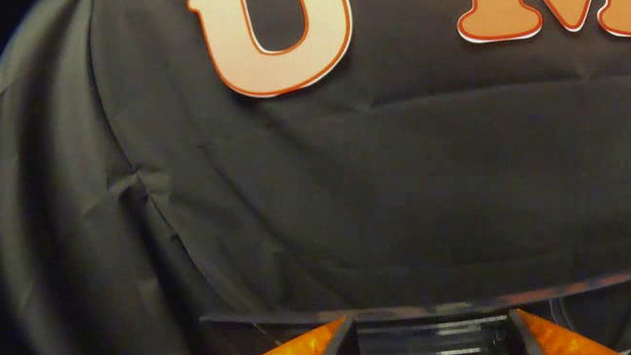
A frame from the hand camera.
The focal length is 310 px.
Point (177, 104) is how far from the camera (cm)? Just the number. 58.7
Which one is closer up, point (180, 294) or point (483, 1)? point (483, 1)
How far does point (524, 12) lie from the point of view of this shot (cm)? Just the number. 28.3
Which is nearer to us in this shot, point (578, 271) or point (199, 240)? point (578, 271)
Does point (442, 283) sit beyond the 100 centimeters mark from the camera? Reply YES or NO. NO.
